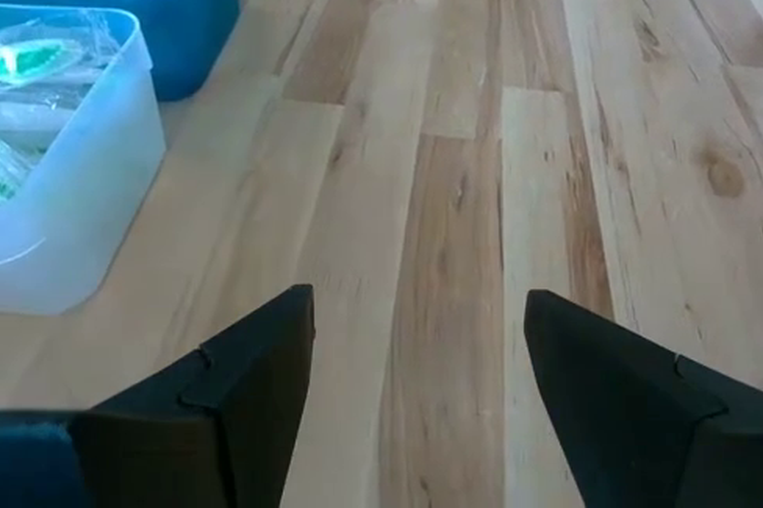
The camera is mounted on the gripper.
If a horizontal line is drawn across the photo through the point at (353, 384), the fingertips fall above it.
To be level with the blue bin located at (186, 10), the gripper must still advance 18.2 centimetres.
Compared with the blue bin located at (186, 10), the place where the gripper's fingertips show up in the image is lower.
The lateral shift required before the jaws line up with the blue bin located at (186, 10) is 10.7 centimetres left.
